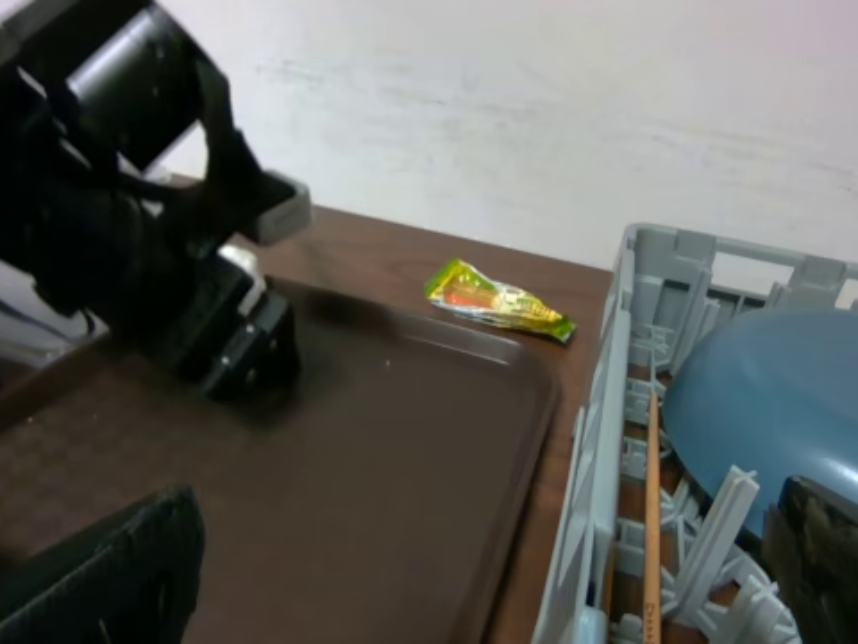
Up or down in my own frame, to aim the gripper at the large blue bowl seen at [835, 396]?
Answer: down
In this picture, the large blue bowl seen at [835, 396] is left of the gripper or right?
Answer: right
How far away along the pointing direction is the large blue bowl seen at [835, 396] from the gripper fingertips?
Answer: around 0.153 metres
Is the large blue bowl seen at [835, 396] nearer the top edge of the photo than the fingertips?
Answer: yes
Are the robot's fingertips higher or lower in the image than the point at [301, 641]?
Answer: higher
